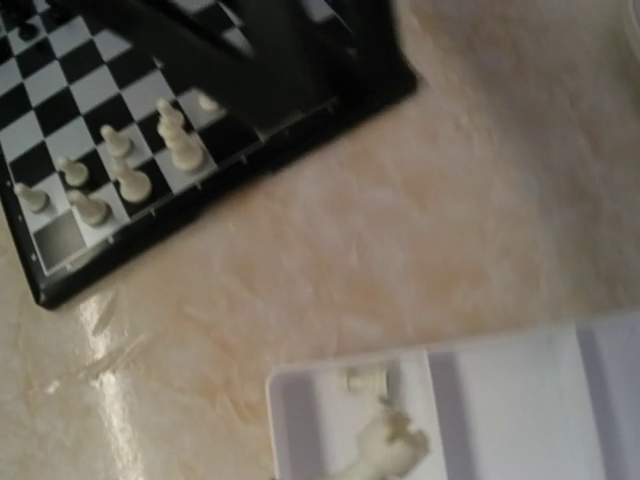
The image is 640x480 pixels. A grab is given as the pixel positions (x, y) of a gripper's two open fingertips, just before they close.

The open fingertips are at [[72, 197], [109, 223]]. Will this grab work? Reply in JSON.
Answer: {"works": true}

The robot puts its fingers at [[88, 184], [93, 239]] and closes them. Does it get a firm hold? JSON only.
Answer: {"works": true}

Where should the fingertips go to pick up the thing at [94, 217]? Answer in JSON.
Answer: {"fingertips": [[90, 237], [91, 186]]}

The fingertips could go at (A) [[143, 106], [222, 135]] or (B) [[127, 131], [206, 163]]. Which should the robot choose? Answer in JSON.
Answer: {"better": "A", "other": "slips"}

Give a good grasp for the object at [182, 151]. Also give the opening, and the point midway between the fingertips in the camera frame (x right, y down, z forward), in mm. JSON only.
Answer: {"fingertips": [[147, 140], [198, 118]], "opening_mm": 35, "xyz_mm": [-90, -70, 314]}

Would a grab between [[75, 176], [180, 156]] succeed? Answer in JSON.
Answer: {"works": false, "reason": "slips"}

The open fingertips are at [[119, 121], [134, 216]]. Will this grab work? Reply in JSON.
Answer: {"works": true}

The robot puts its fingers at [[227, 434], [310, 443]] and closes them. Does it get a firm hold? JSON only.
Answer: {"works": false, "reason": "slips"}

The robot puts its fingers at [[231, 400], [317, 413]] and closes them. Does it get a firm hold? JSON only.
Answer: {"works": true}

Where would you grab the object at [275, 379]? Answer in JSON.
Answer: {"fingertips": [[242, 397], [305, 399]]}

